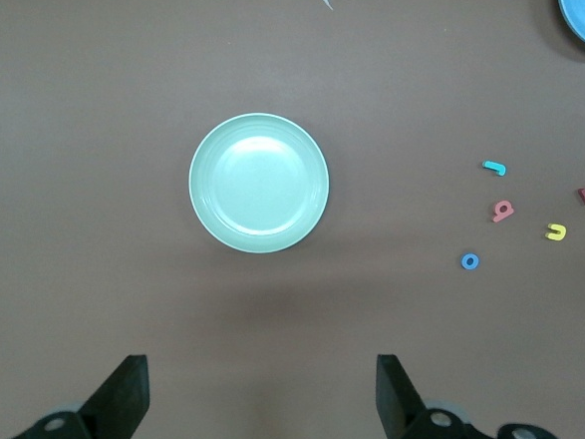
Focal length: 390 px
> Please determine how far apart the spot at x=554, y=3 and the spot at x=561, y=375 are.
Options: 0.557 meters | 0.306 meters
0.557 meters
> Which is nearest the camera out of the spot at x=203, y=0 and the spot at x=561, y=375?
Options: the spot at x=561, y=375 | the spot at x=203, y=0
the spot at x=203, y=0
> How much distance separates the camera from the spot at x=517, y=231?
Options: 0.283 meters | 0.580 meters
0.580 meters
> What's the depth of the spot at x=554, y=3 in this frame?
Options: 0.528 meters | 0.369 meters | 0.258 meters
0.528 meters
